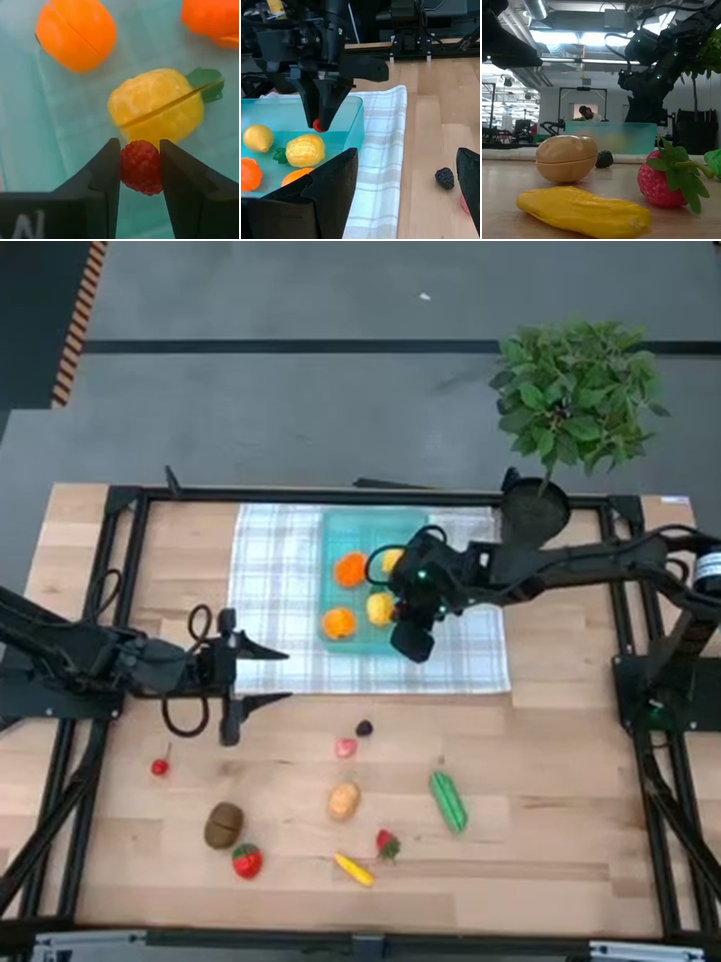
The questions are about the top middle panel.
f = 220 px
The distance separating the lemon at pixel (258, 138) from the fingertips is 0.31 m.
